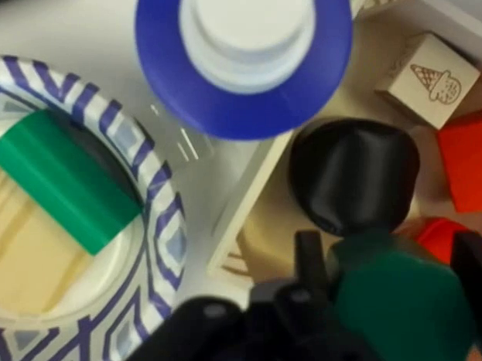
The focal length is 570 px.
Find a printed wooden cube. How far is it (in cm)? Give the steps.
Position in the image: (433, 81)
Edges: (408, 111), (453, 50)
Span in pixels = √((453 − 408)² + (111 − 50)²) = 76 px
True span ≈ 3.2 cm
Depth = focal length × true span ÷ span in pixels = 570 × 3.2 ÷ 76 = 24.0 cm
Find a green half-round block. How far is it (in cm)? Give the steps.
Position in the image: (63, 184)
Edges: (12, 127), (118, 234)
Span in pixels = √((118 − 12)² + (234 − 127)²) = 151 px
True span ≈ 6.1 cm
Depth = focal length × true span ÷ span in pixels = 570 × 6.1 ÷ 151 = 23.0 cm
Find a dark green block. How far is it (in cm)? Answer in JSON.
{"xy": [405, 311], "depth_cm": 14.5}
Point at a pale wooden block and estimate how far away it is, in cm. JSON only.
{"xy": [15, 241], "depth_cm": 26.5}
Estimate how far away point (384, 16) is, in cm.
25.4
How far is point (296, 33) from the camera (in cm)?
8.6
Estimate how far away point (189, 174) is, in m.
0.277
